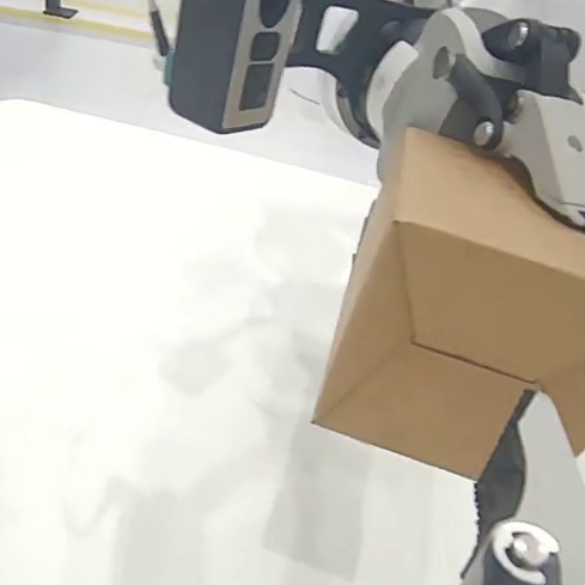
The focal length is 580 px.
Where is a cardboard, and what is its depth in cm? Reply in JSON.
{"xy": [474, 302], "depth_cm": 15.2}
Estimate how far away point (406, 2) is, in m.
0.256
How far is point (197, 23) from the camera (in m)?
0.199
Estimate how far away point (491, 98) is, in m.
0.184
